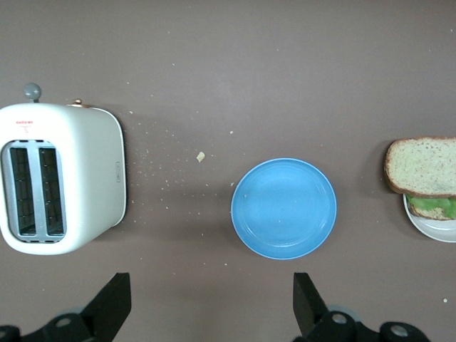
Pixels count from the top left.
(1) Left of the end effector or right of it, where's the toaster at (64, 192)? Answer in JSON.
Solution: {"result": "left"}
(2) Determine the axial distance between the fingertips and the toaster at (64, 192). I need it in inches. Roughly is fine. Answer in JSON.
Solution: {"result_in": 9}
